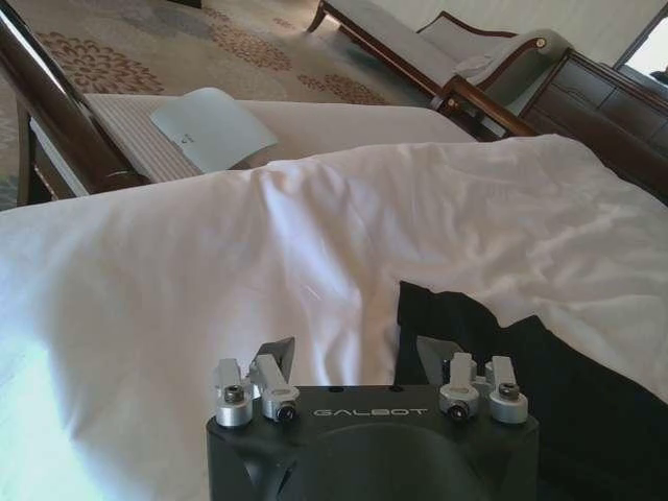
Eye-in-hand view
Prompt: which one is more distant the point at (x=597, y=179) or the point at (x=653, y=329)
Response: The point at (x=597, y=179).

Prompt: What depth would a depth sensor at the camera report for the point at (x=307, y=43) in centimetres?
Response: Around 321.4 centimeters.

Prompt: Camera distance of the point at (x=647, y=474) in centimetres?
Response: Around 36.6 centimeters.

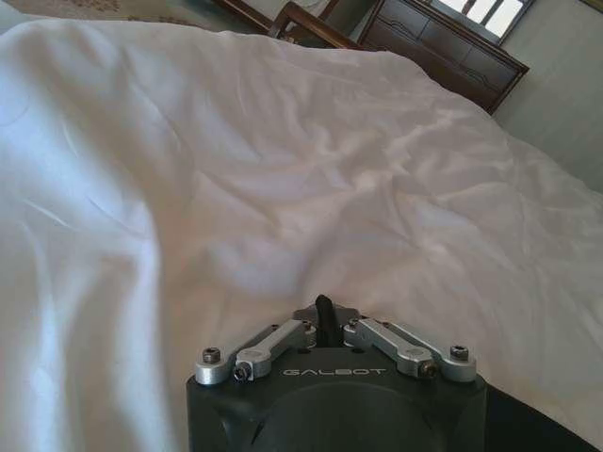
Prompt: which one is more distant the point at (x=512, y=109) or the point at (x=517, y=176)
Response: The point at (x=512, y=109).

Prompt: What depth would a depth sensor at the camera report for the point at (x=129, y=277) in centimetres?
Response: Around 16.8 centimeters.

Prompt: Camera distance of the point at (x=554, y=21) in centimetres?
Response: Around 269.9 centimeters.

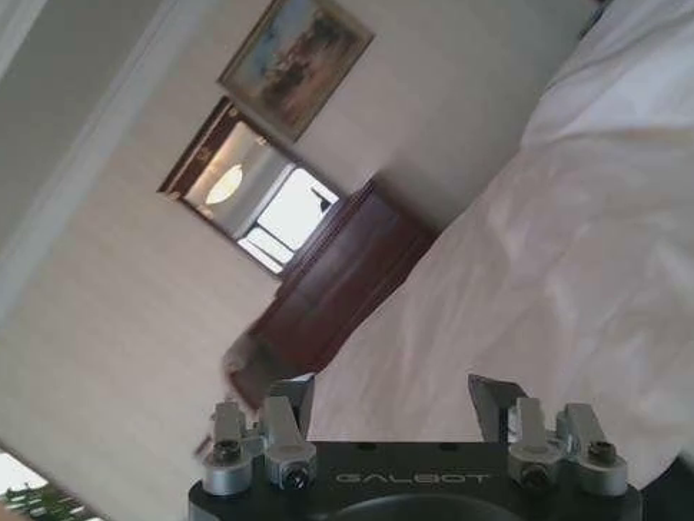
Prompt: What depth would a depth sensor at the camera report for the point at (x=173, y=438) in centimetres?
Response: Around 397.2 centimeters.

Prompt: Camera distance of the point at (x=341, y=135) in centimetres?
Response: Around 345.5 centimeters.

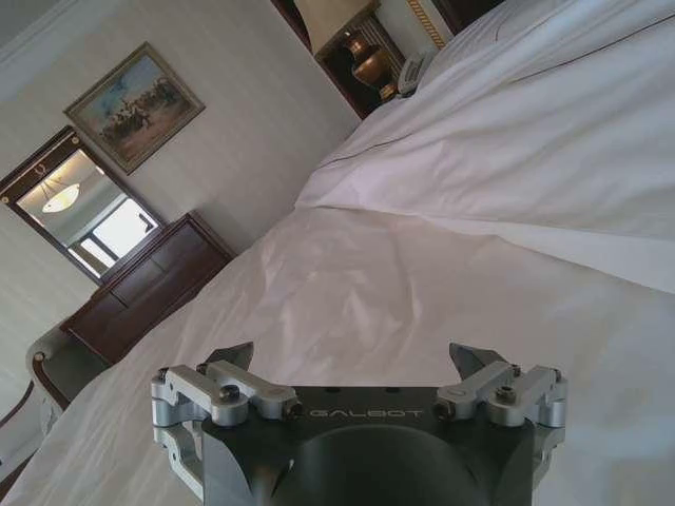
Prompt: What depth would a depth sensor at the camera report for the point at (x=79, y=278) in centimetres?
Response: Around 316.6 centimeters.

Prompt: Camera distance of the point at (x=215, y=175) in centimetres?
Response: Around 331.0 centimeters.

